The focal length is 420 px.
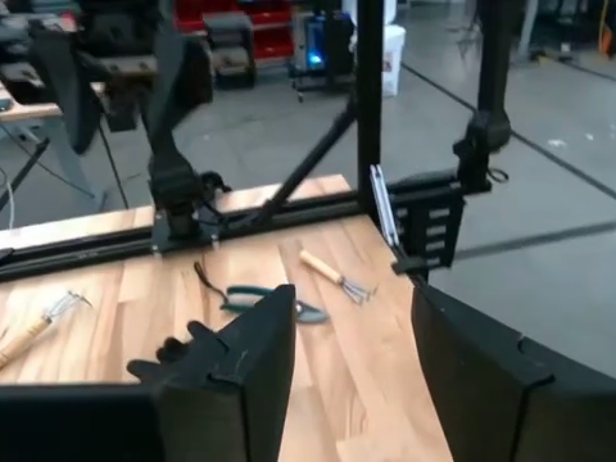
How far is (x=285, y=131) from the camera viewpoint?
11.625 ft

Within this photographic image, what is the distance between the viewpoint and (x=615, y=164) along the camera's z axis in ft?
8.986

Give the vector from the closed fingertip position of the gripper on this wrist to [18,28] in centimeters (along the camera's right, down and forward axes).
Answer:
(-20.7, -15.6, 17.4)

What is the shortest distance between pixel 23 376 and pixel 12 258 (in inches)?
11.65

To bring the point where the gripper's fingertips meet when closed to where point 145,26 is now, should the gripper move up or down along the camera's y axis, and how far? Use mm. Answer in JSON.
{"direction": "up", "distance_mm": 167}

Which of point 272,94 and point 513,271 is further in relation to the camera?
point 272,94

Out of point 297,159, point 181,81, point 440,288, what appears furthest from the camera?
point 297,159

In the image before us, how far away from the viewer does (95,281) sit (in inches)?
28.73

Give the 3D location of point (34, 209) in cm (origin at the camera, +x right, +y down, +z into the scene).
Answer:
(-174.1, -13.5, 266.8)

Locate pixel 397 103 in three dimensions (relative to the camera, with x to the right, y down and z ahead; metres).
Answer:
(0.854, -1.222, 3.958)

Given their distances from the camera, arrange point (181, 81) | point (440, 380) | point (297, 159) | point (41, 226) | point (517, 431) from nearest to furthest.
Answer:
point (517, 431), point (440, 380), point (181, 81), point (41, 226), point (297, 159)

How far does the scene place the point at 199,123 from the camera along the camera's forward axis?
149.04 inches

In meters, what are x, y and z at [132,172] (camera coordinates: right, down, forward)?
(-1.257, -0.420, 3.015)

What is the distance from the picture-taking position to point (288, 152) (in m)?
3.203

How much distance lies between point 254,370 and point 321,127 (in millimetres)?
3606

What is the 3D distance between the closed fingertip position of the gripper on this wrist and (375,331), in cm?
51.5

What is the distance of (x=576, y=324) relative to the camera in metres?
1.640

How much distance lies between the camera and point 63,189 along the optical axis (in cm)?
285.4

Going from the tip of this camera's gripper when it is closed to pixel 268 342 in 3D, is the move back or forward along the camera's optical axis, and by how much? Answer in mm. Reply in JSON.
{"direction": "back", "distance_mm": 34}

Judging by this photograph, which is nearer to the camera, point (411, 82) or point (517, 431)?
point (517, 431)

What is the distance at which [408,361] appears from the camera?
0.555 m

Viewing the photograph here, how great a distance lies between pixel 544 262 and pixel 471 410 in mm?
2197

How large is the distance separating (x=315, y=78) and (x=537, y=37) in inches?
115.36

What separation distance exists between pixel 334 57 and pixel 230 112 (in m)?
1.179

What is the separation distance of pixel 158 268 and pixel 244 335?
722mm

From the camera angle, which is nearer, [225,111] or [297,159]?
[297,159]

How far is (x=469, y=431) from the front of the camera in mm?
74
